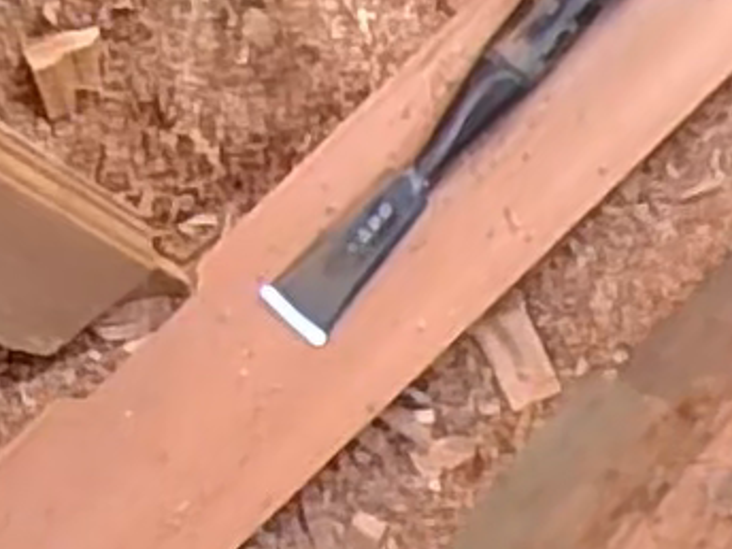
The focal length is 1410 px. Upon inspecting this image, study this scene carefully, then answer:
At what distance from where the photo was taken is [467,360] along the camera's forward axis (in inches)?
27.25

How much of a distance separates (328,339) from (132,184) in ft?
0.433

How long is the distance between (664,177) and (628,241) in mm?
35

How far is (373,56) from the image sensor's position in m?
0.677

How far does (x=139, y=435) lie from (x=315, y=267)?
108 mm

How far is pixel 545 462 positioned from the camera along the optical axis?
65.8 cm

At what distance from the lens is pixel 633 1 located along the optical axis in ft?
2.113

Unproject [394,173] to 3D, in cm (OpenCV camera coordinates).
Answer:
(1.2, -4.5, 63.5)

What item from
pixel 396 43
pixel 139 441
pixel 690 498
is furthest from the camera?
pixel 396 43

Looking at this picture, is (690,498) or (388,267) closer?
(690,498)

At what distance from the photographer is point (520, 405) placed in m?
0.691

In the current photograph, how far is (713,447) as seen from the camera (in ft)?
1.603

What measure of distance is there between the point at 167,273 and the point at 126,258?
40 millimetres

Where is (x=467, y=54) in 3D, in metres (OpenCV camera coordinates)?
(0.044, -0.097, 0.640)

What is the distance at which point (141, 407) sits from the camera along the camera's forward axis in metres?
0.614

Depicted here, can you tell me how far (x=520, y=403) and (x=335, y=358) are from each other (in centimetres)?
10.7

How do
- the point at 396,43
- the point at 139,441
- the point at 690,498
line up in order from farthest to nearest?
1. the point at 396,43
2. the point at 139,441
3. the point at 690,498

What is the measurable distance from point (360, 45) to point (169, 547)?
0.824 feet

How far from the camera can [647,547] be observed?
48.7 cm

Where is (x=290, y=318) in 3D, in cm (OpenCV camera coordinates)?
(-3.4, 1.9, 63.2)

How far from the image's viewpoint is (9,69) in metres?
0.657

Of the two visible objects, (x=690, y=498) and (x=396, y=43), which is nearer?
(x=690, y=498)

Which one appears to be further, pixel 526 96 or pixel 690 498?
pixel 526 96
